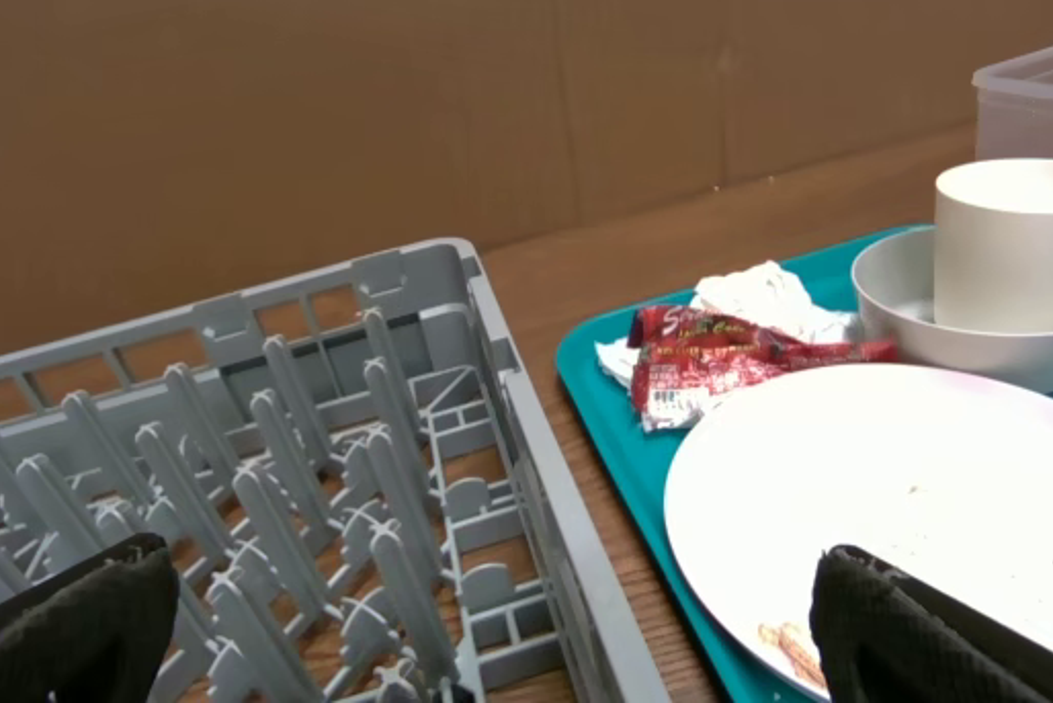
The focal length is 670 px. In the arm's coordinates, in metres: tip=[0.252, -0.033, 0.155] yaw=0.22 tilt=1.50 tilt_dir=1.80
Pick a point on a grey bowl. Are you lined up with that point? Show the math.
Grey bowl: pixel (1043, 363)
Spot straight below the gripper: below the image
Gap right in the image: about 0.226 m
Gap up in the image: about 0.185 m
Image right, in the arm's axes = (cos(yaw), sin(yaw)) = (cos(0.22), sin(0.22)) = (0.976, 0.218)
Image up, in the arm's axes = (-sin(yaw), cos(yaw)) = (-0.218, 0.976)
Move = gap right * image right + gap up * image up = 0.226 * (0.976, 0.218) + 0.185 * (-0.218, 0.976) = (0.180, 0.230) m
Target = tip + move = (0.252, -0.033) + (0.180, 0.230) = (0.432, 0.197) m
Length of the move = sqrt(0.180^2 + 0.230^2) = 0.292 m
Lined up (within 0.02 m)? 0.292 >= 0.02, so no
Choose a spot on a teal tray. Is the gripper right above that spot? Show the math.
Teal tray: pixel (640, 453)
Spot straight below the gripper: below the image
Gap right in the image: about 0.044 m
Gap up in the image: about 0.201 m
Image right, in the arm's axes = (cos(yaw), sin(yaw)) = (cos(0.22), sin(0.22)) = (0.976, 0.218)
Image up, in the arm's axes = (-sin(yaw), cos(yaw)) = (-0.218, 0.976)
Move = gap right * image right + gap up * image up = 0.044 * (0.976, 0.218) + 0.201 * (-0.218, 0.976) = (-0.001, 0.206) m
Target = tip + move = (0.252, -0.033) + (-0.001, 0.206) = (0.251, 0.173) m
Length of the move = sqrt((-0.001)^2 + 0.206^2) = 0.206 m
Lined up (within 0.02 m)? 0.206 >= 0.02, so no
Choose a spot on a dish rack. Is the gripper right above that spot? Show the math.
Dish rack: pixel (230, 447)
Spot straight below the gripper: below the image
Gap right in the image: about -0.191 m
Gap up in the image: about 0.246 m
Image right, in the arm's axes = (cos(yaw), sin(yaw)) = (cos(0.22), sin(0.22)) = (0.976, 0.218)
Image up, in the arm's axes = (-sin(yaw), cos(yaw)) = (-0.218, 0.976)
Move = gap right * image right + gap up * image up = -0.191 * (0.976, 0.218) + 0.246 * (-0.218, 0.976) = (-0.240, 0.198) m
Target = tip + move = (0.252, -0.033) + (-0.240, 0.198) = (0.012, 0.165) m
Length of the move = sqrt((-0.240)^2 + 0.198^2) = 0.311 m
Lined up (within 0.02 m)? 0.311 >= 0.02, so no
